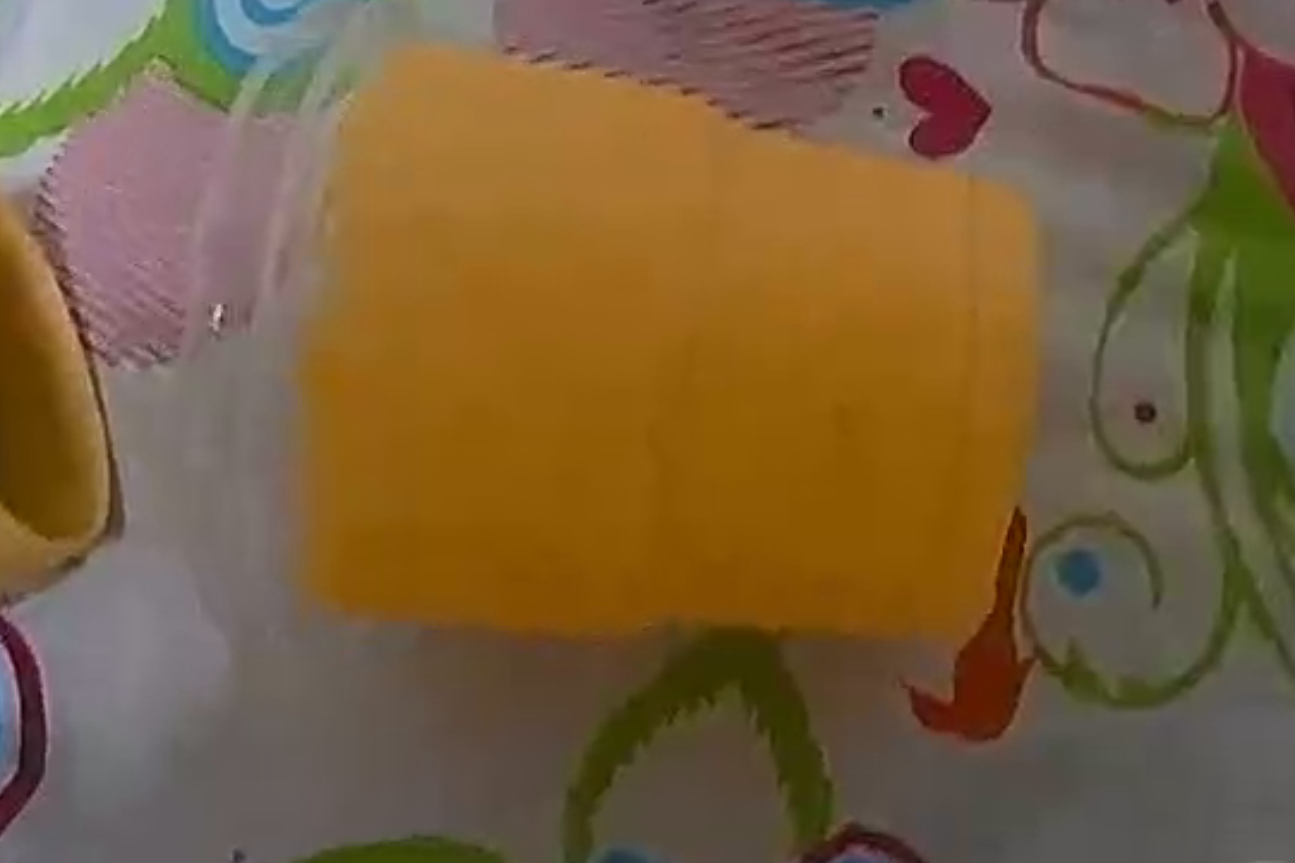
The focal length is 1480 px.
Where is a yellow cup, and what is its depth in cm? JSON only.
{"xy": [627, 355], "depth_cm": 13.9}
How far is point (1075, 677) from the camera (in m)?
0.174
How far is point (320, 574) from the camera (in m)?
0.148
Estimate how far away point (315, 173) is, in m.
0.140
